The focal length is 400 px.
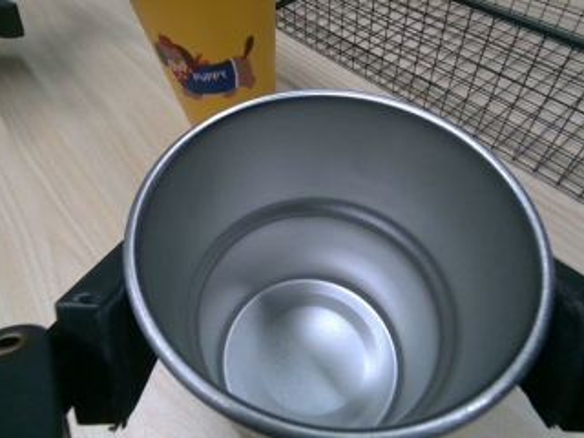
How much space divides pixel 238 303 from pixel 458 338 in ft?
0.209

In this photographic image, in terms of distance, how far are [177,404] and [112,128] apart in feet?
0.659

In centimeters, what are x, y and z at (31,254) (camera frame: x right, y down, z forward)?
(-15.0, 2.0, 22.2)

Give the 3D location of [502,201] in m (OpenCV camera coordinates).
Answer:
(0.042, -0.003, 0.080)

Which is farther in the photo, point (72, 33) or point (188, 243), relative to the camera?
point (72, 33)

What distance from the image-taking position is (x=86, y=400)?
68 millimetres

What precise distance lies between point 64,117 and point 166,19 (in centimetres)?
15.9

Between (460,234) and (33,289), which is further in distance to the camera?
(33,289)

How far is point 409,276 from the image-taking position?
0.107 meters

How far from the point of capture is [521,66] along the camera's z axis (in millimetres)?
290

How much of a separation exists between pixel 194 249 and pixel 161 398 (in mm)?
112

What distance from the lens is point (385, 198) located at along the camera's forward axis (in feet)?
0.337

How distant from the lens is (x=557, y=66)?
0.941 ft

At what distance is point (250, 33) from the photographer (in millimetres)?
201

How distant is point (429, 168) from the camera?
9.3 cm

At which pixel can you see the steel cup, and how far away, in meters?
[334, 274], 0.126 meters

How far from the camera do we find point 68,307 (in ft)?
0.205

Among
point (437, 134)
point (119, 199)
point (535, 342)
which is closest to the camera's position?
point (535, 342)
